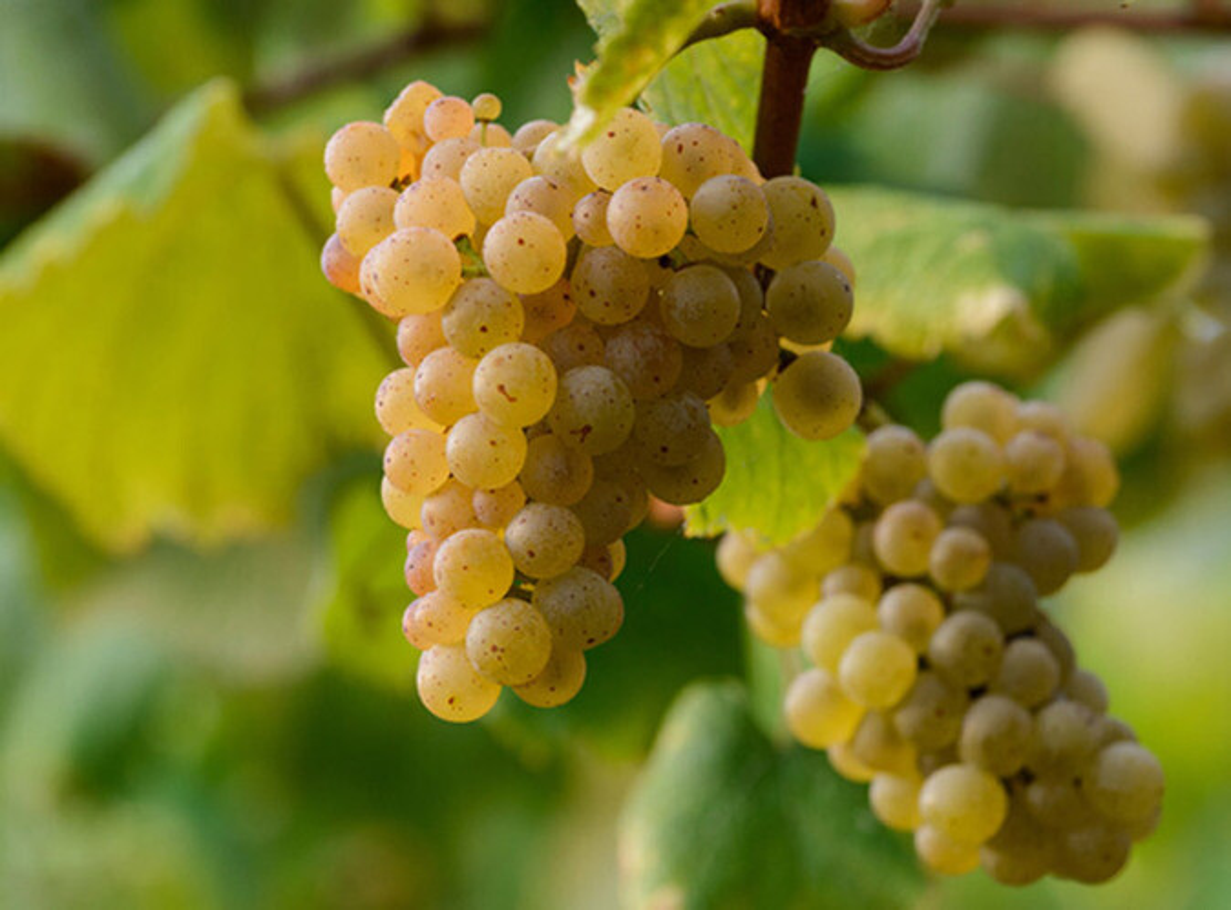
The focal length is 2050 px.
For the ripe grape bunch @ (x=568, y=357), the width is 8.7 centimetres.
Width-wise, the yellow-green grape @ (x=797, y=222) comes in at 1.4 centimetres.
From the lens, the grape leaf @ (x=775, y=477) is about 40.2 centimetres away.
